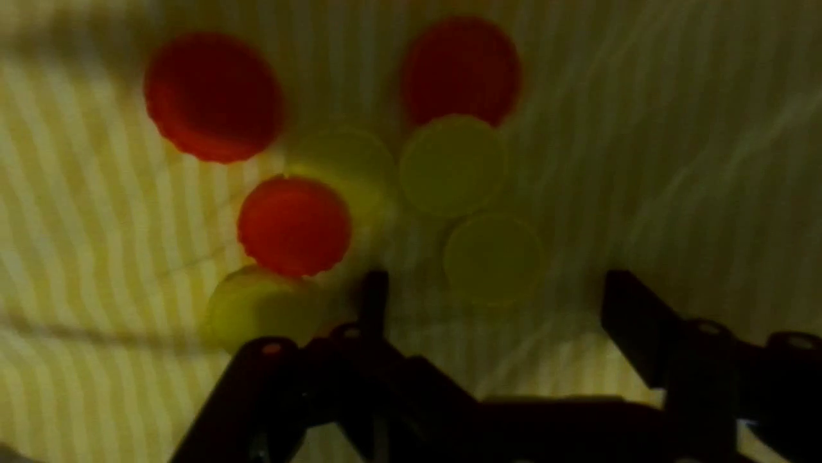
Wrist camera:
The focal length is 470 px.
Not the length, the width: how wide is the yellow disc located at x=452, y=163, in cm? 3.0 cm
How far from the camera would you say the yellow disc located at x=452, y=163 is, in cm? 12.9 cm
